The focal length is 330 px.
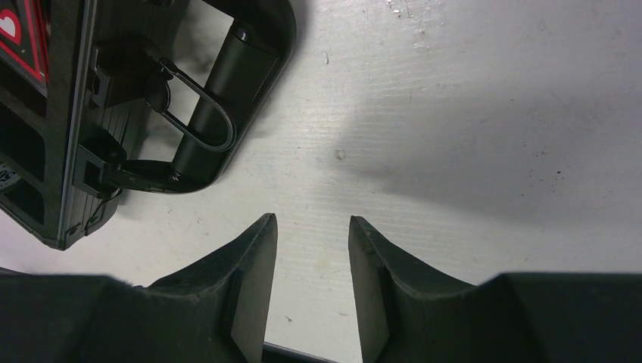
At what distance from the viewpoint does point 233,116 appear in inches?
6.23

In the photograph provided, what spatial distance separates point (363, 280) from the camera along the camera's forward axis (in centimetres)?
10.2

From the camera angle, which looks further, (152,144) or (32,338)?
(152,144)

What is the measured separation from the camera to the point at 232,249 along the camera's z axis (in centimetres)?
10.0

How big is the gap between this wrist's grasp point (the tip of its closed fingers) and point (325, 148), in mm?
41

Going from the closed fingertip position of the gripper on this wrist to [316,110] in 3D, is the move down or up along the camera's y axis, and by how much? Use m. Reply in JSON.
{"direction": "up", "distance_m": 0.053}

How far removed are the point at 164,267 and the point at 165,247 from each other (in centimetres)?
2.7

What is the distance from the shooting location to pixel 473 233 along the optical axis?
6.30 inches

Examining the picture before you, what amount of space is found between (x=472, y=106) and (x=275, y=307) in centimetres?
20.0

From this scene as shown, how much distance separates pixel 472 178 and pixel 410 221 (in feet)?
0.125

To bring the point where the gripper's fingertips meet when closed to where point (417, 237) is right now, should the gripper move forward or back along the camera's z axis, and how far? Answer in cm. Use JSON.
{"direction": "forward", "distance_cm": 2.4}

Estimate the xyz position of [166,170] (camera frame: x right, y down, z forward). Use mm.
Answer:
(-87, -6, 188)

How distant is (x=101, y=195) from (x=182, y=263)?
11.0 cm

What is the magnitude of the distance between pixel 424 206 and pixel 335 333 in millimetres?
131

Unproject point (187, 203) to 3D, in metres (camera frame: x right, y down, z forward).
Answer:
(-0.094, 0.016, 0.234)

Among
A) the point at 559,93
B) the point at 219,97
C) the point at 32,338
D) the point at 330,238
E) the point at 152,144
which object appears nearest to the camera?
the point at 32,338

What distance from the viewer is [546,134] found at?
5.04 inches

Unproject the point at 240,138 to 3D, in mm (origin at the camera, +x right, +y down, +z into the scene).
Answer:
(-42, -23, 175)

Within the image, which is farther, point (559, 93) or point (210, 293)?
point (559, 93)

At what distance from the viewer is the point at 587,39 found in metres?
0.110

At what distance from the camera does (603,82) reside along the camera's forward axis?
0.374 ft

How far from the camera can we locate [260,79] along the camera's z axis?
0.147 meters

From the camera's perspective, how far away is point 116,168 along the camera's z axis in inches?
6.81

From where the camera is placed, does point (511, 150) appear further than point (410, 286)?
Yes

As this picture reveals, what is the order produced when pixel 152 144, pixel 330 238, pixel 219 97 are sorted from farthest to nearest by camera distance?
pixel 152 144, pixel 330 238, pixel 219 97

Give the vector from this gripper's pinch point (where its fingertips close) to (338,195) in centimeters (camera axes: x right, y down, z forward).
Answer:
(1.4, -1.0, 3.1)

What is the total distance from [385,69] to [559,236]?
0.351 feet
